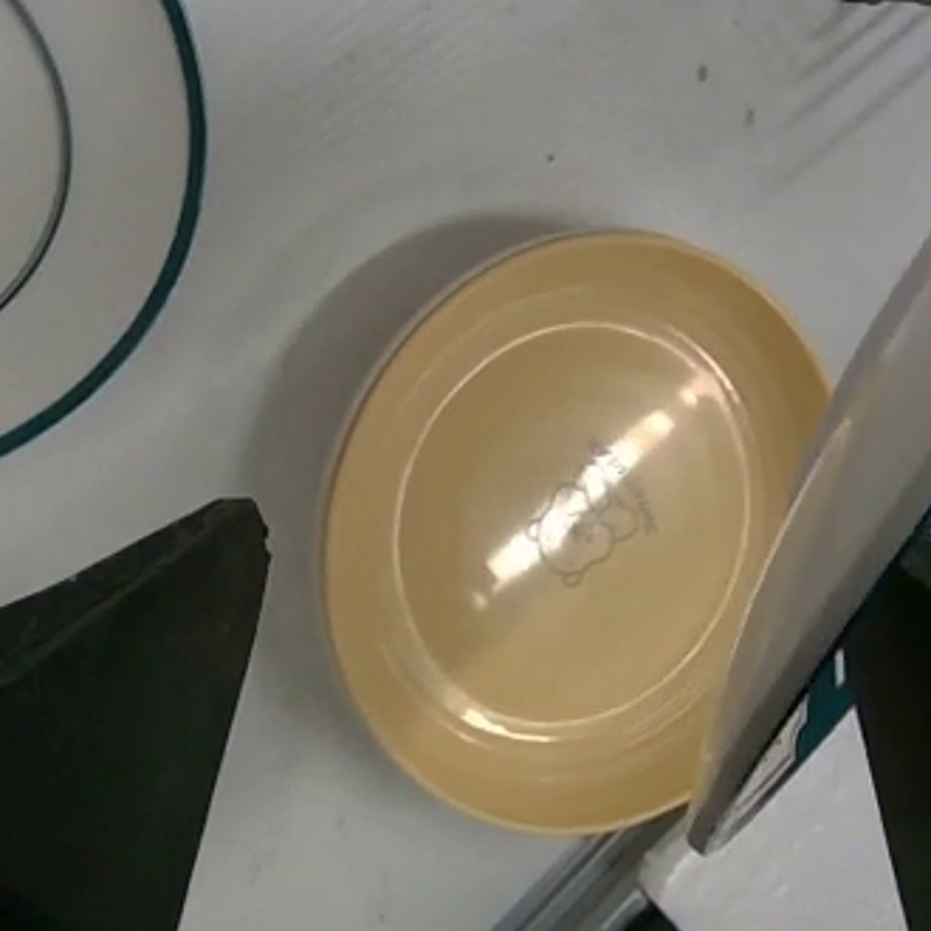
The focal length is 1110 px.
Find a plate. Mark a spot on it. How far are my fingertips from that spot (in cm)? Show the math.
Where the fingertips would meet: at (537, 525), depth ≈ 14.9 cm
Plate: at (568, 461), depth ≈ 38.0 cm
Ahead = object depth - fingertip depth = 38.0 - 14.9 = 23.1 cm
Right of the fingertips ≈ 0.2 cm
Down from the fingertips ≈ 0.3 cm
Distance = √(ahead² + right² + down²) = √(23.1² + 0.2² + 0.3²) = 23.1 cm
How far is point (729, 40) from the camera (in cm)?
39.9
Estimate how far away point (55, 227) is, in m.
0.286
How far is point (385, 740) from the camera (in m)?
0.328
